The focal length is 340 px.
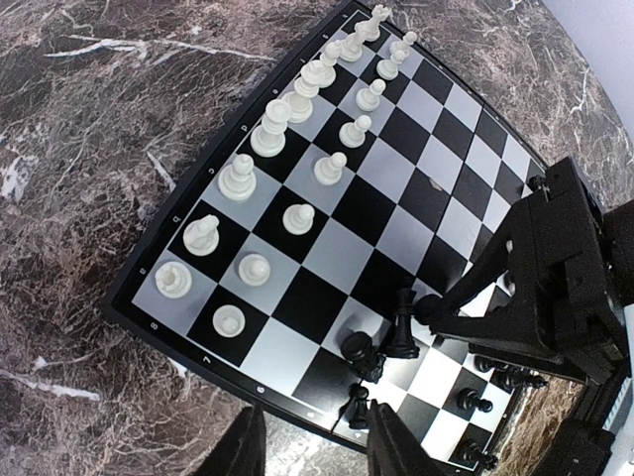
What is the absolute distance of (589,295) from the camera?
0.245 ft

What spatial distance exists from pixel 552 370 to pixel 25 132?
13.04 inches

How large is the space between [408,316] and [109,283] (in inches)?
6.60

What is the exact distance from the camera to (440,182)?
0.214m

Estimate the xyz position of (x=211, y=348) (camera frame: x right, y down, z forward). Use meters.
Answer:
(-0.049, 0.055, 0.161)

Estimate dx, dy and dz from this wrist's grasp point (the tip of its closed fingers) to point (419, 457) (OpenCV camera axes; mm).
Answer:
(21, -7, -32)

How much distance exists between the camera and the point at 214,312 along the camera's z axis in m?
0.164

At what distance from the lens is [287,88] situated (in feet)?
0.632

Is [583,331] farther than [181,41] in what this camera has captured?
No

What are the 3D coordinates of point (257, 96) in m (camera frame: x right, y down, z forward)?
(-0.030, -0.084, 0.187)

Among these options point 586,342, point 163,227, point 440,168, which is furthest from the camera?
point 440,168

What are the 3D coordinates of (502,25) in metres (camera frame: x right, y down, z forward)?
(0.235, -0.259, 0.308)

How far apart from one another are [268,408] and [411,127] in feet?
0.637

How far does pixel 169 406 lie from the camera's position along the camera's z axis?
0.539 ft

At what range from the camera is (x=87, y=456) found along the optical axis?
14.4 cm

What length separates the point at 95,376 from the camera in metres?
0.155

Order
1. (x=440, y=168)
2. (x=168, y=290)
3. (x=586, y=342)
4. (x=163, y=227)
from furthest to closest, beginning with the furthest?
(x=440, y=168)
(x=163, y=227)
(x=168, y=290)
(x=586, y=342)

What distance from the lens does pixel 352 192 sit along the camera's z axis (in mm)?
194

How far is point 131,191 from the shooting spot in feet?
0.577

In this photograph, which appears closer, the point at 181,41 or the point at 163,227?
the point at 163,227

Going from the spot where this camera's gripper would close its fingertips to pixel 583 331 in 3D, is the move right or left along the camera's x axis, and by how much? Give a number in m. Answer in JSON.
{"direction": "right", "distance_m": 0.090}

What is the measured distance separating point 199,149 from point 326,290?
0.110m

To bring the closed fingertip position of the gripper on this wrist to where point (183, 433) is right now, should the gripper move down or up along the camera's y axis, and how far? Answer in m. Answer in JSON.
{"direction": "down", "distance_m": 0.057}

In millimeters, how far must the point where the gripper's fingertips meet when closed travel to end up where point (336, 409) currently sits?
92

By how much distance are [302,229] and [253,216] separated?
2.7 centimetres

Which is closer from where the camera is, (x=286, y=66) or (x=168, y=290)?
(x=168, y=290)

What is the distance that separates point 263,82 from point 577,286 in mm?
188
